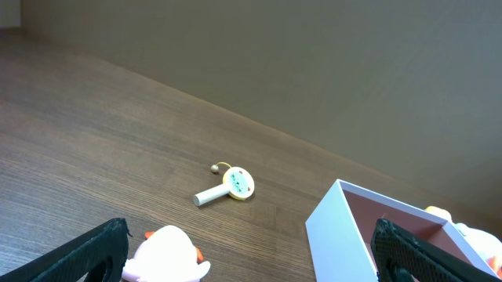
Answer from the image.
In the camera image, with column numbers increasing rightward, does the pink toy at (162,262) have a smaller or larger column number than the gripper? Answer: smaller
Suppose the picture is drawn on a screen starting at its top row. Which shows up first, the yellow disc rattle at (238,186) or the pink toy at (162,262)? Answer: the yellow disc rattle
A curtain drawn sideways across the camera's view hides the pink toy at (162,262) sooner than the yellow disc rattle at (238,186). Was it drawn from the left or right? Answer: left
